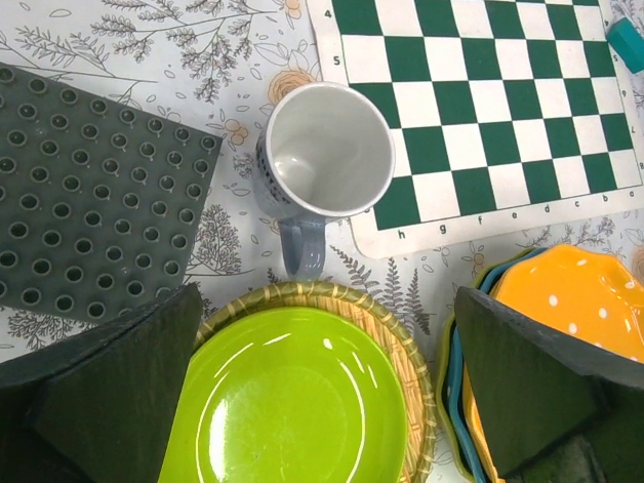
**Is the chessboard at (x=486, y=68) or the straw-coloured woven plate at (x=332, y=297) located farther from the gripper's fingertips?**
the chessboard

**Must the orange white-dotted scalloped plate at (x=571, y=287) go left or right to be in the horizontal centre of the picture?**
left

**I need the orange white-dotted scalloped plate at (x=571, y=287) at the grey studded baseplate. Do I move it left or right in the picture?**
left

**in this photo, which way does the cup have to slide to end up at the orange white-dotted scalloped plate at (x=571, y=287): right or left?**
right

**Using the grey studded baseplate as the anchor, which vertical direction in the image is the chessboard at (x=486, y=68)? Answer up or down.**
up

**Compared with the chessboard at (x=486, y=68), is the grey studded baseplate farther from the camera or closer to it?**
closer

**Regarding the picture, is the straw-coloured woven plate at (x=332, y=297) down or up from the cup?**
down

